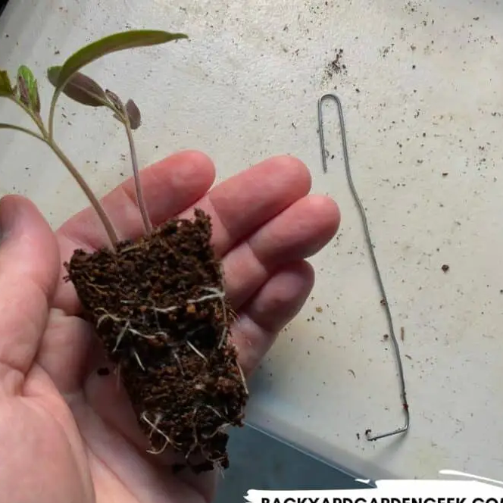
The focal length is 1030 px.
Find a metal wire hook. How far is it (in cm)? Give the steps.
Pixel: (373, 260)
Opposite edges: (329, 93), (405, 430)
Span in pixels = sqrt((405 - 329)^2 + (430 - 93)^2) = 345 px
True span: about 12.8 cm
Depth = focal length * true span / span in pixels = 1030 * 12.8 / 345 = 38.2 cm
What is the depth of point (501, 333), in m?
0.388
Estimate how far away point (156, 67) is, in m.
0.406
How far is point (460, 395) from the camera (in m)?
0.383
